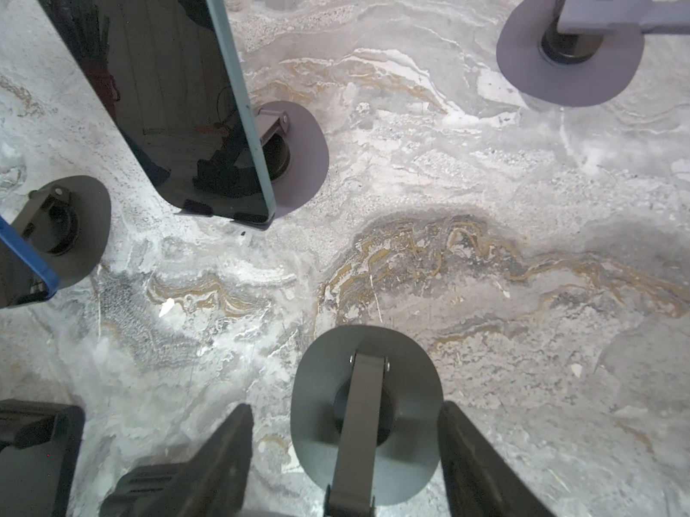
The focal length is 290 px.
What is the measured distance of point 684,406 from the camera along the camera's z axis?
137 mm

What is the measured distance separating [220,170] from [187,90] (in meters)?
0.03

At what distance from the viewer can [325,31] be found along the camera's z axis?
218mm

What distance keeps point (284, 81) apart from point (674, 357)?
0.28 meters

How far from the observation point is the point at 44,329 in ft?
0.67

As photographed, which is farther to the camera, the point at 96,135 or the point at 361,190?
the point at 96,135

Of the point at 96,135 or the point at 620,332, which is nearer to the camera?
the point at 620,332

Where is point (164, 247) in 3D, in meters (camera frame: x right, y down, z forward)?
(-0.124, -0.007, 0.201)

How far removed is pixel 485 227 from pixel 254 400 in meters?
0.17

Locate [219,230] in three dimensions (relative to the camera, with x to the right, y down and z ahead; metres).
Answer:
(-0.085, -0.018, 0.197)

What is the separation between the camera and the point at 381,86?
0.657 ft

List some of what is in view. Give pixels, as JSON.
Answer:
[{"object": "empty dark phone stand", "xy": [363, 403]}]

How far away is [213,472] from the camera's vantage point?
2.68 inches

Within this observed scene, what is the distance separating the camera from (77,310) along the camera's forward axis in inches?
7.94

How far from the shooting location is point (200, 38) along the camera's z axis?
0.10 metres

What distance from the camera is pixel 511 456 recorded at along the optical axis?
144 millimetres

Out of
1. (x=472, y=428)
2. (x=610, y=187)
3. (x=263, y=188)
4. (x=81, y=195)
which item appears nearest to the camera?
(x=472, y=428)

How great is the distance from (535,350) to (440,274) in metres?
0.06
